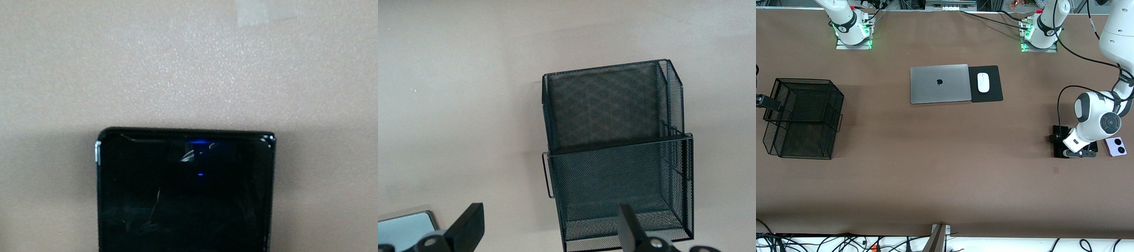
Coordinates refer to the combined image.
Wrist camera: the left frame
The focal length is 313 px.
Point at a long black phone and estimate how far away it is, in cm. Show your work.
Location: (186, 232)
Edge pixels: (99, 243), (269, 243)
Apparent span = 269 - 99 = 170 px
True span: about 7.0 cm
Depth = focal length * true span / apparent span = 313 * 7.0 / 170 = 12.9 cm
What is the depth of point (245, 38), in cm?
12.5
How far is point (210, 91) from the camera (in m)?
0.129
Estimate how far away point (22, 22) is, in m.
0.123
